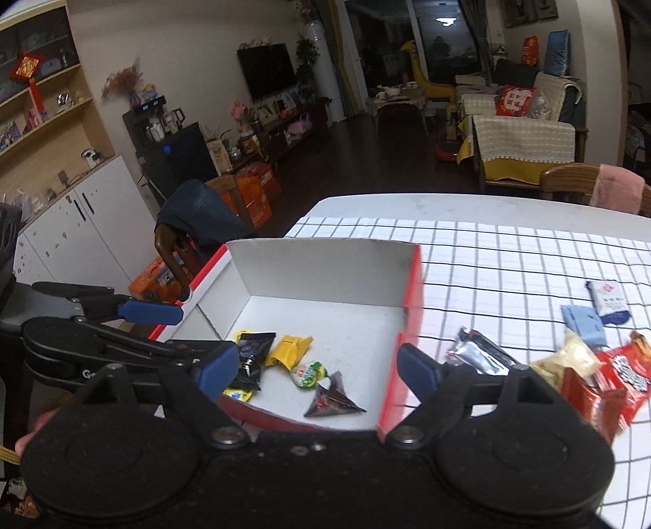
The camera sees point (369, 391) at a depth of 0.3 metres.
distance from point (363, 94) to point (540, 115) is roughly 3.4 metres
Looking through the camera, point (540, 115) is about 1.4 metres away.
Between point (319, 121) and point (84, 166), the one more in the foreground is point (84, 166).
